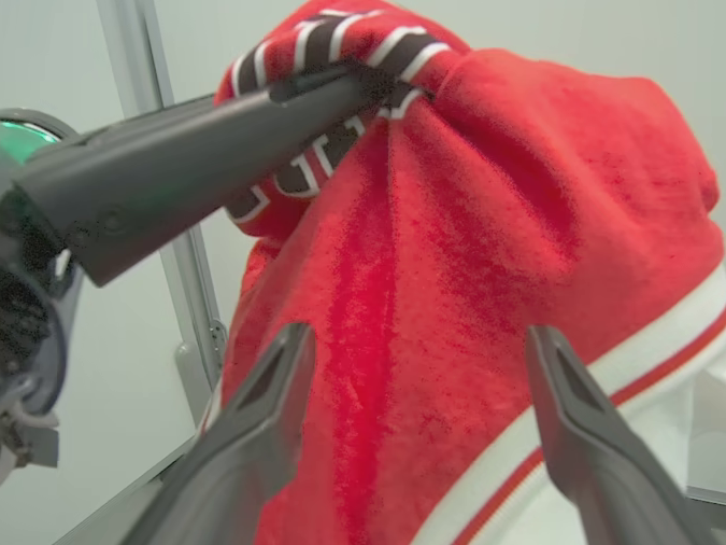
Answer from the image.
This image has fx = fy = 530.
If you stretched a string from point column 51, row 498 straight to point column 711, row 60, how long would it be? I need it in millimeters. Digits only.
942
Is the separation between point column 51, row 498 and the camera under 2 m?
yes
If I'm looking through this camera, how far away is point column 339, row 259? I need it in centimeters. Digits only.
12.5
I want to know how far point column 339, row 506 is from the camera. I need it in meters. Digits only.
0.118
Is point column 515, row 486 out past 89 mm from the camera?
yes
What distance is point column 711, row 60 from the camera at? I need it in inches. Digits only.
20.5
